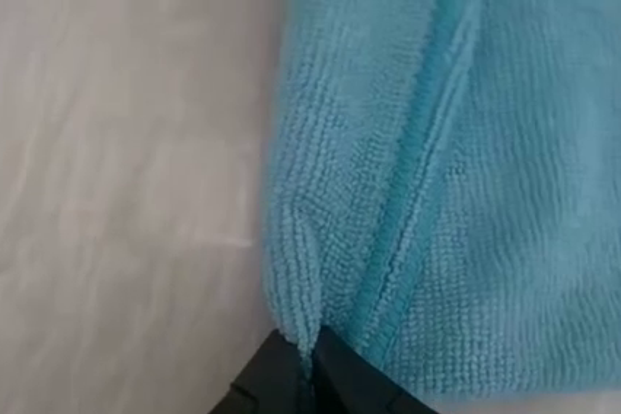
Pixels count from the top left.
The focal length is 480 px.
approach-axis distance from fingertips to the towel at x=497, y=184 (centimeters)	2.3
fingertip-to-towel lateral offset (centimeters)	5.0 to the right
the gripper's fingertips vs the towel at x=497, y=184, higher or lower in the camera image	lower
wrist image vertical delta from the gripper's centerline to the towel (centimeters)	3.3 up
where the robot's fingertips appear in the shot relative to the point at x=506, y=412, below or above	above
